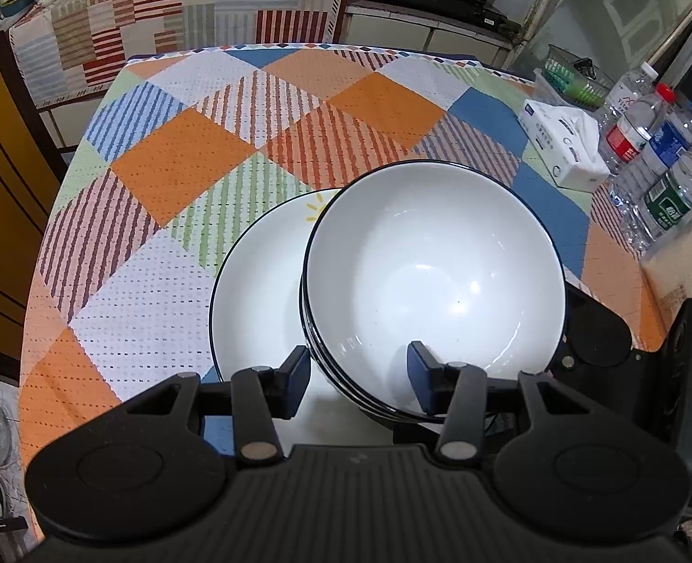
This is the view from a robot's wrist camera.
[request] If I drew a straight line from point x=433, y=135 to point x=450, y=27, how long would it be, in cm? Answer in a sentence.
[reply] The real-world distance between point x=433, y=135 and point x=450, y=27 is approximately 105 cm.
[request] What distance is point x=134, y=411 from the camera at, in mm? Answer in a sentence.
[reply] Point x=134, y=411 appears at a camera distance of 71 mm.
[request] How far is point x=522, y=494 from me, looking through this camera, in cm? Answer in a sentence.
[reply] Point x=522, y=494 has a depth from the camera of 4 cm.
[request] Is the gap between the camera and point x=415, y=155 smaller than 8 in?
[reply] no
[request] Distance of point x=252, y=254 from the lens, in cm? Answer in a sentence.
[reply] In camera coordinates, point x=252, y=254 has a depth of 21 cm.
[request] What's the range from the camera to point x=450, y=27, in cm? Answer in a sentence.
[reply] Point x=450, y=27 is at a depth of 100 cm.
